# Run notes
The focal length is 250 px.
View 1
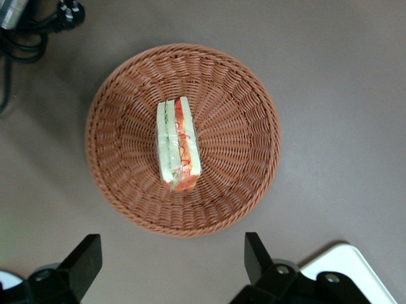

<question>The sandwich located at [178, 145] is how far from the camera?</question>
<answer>~325 millimeters</answer>
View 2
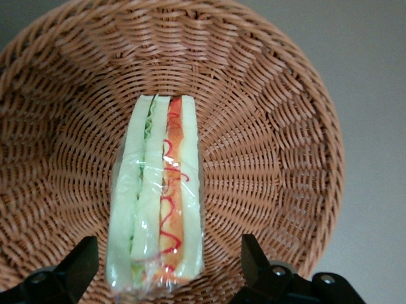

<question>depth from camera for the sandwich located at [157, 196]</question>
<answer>~141 millimeters</answer>
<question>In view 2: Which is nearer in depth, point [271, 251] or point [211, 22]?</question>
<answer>point [211, 22]</answer>
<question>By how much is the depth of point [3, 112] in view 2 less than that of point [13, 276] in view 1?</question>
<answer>279 millimeters</answer>
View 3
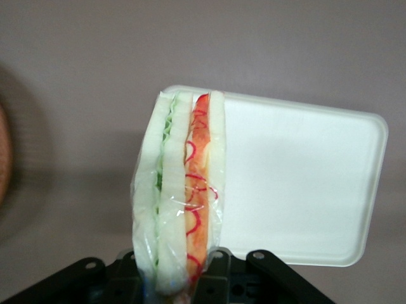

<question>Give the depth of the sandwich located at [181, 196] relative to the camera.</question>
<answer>~108 millimeters</answer>
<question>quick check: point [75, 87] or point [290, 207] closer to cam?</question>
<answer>point [75, 87]</answer>
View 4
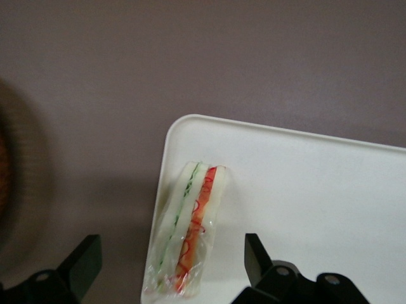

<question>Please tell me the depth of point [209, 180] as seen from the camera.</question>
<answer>~293 millimeters</answer>
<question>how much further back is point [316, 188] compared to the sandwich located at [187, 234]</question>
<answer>~40 millimeters</answer>
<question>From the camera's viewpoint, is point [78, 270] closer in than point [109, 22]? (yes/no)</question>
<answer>yes</answer>
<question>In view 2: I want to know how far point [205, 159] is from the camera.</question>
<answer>~231 millimeters</answer>
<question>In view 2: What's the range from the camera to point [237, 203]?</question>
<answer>~241 millimeters</answer>
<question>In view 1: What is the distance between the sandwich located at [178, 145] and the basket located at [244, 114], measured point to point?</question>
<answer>~142 millimeters</answer>
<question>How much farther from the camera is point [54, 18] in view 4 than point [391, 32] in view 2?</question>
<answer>69 millimeters</answer>
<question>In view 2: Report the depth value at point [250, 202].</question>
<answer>~243 millimeters</answer>
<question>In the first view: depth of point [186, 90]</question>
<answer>~396 millimeters</answer>
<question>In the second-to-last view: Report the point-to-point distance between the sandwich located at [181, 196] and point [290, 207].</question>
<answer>~354 millimeters</answer>
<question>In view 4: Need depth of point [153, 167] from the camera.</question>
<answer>~309 millimeters</answer>
